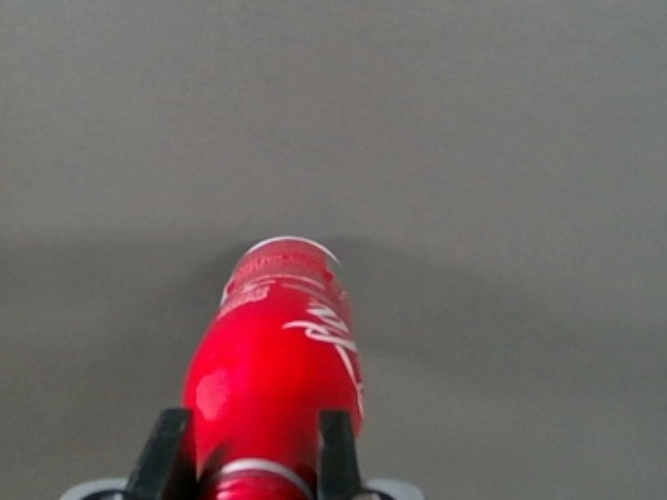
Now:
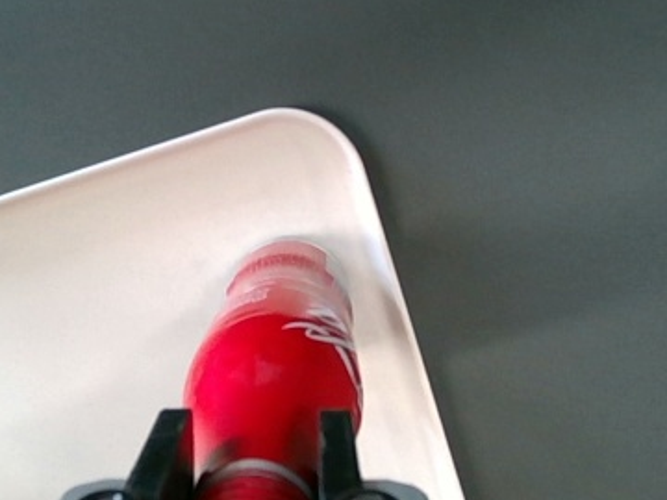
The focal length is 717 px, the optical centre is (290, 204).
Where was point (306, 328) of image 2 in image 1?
moved
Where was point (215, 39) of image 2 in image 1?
out of view
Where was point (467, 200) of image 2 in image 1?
out of view
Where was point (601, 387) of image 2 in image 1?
[47, 75]
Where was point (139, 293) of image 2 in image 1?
out of view
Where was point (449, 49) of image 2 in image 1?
out of view
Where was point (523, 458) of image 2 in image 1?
out of view
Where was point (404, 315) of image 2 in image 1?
out of view
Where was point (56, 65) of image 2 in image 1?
out of view
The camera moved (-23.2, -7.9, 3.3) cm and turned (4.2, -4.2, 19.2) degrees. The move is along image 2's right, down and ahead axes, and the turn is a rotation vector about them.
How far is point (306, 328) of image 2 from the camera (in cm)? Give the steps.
Same point in image 1: it moved, so can't triangulate
Estimated depth ≈ 18.7 cm
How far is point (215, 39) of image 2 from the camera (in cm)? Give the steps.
Same point in image 1: out of view, so can't triangulate
Estimated depth ≈ 30.1 cm
